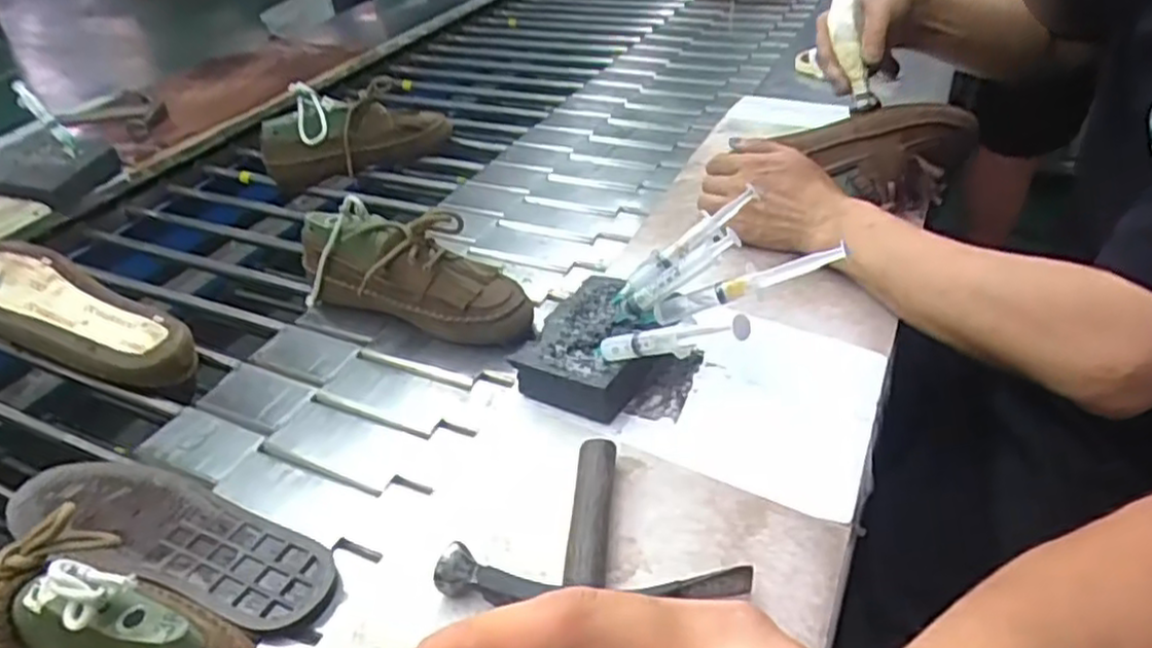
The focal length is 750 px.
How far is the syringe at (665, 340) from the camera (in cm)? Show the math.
Edges: (600, 356), (751, 327)
Actual size parallel to the image plane: about 9.9 cm
Size in pixels = sqrt((751 - 600)^2 + (356 - 327)^2) = 154 px
Depth = focal length * actual size / size in pixels = 750 * 9.9 / 154 = 48.2 cm
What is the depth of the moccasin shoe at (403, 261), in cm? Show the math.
Edges: (301, 245), (533, 303)
Actual size parallel to the image plane: about 22.9 cm
Size in pixels = sqrt((533 - 301)^2 + (303 - 245)^2) = 239 px
Depth = focal length * actual size / size in pixels = 750 * 22.9 / 239 = 71.9 cm
